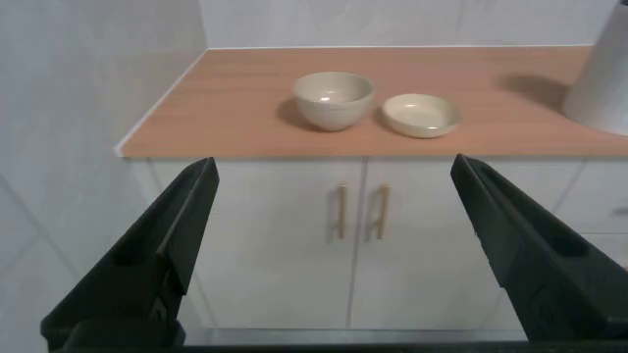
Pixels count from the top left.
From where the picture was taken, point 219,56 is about 35 inches away.
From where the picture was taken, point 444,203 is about 24 inches away.
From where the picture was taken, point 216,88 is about 27 inches away.
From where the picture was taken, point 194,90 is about 27 inches away.
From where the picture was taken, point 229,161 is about 21 inches away.
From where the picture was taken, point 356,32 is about 37 inches away.
